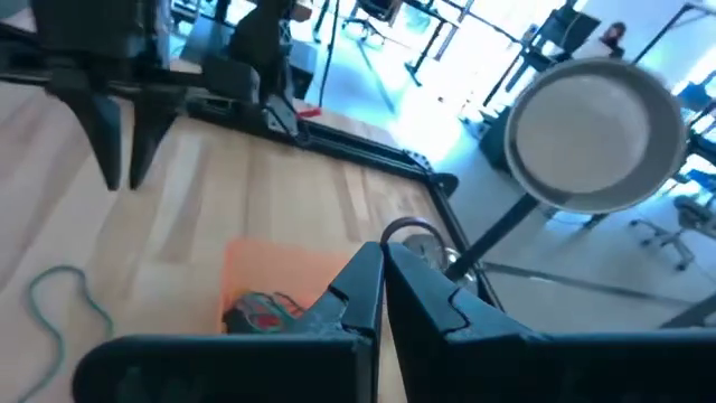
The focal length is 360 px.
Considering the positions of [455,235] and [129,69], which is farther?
[455,235]

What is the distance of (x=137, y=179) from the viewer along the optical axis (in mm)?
279

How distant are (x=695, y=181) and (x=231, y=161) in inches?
197.97

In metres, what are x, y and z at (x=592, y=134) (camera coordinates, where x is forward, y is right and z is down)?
(0.288, 0.188, -0.051)

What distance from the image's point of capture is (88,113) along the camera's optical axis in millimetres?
256

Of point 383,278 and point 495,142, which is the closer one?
point 383,278

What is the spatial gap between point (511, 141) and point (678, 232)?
4.887 metres

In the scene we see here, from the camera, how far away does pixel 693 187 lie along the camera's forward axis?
12.607 ft

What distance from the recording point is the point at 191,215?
42.2 cm

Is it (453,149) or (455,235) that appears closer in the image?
(455,235)

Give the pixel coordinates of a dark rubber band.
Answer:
(413, 237)

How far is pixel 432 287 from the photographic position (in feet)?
0.250

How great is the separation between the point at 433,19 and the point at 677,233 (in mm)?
3583

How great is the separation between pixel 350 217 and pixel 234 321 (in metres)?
0.272

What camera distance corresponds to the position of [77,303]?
301mm

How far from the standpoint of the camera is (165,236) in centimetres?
38.5

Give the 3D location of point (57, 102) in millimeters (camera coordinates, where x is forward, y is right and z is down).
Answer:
(462, -383, -123)

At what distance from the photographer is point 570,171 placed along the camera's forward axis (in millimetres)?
306
